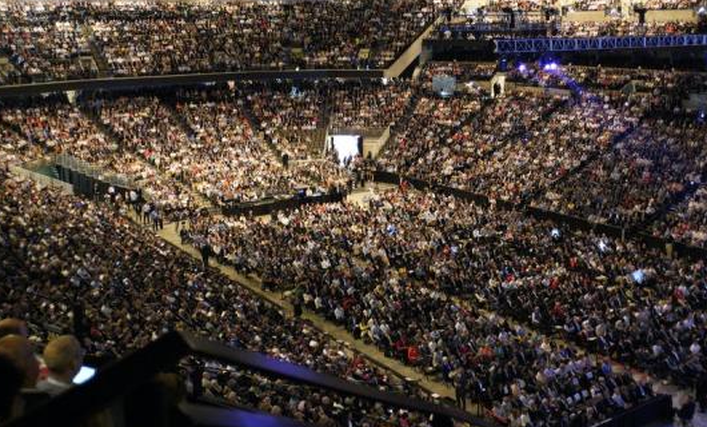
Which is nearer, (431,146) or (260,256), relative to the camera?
(260,256)

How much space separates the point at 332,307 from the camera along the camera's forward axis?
22.2 metres

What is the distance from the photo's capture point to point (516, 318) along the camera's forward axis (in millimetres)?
21700

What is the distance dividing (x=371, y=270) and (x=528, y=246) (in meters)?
5.05

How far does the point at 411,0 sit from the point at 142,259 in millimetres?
35436

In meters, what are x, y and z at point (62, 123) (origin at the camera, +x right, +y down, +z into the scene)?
(-13.16, -4.07, 37.77)

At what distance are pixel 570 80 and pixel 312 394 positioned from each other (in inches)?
1163

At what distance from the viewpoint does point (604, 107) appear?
118 ft

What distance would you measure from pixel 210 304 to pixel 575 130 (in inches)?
843

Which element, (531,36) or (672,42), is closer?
(672,42)

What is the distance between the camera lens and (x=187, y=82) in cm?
4456

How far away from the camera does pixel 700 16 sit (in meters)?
35.9

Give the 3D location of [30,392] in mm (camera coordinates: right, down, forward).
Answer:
(-1073, 595, 2782)

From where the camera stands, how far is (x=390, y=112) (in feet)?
144

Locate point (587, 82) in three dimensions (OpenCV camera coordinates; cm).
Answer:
(1079, -606, 3875)

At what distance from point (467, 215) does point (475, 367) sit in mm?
13094

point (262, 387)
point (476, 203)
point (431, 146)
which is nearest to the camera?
point (262, 387)

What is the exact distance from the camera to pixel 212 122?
42.1 metres

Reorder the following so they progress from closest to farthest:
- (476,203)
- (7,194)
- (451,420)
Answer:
1. (451,420)
2. (7,194)
3. (476,203)

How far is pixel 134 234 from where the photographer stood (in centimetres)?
2503

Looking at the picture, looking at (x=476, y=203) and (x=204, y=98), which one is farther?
(x=204, y=98)

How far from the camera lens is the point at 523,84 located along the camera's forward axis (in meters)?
41.9

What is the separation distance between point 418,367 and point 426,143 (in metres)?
22.0
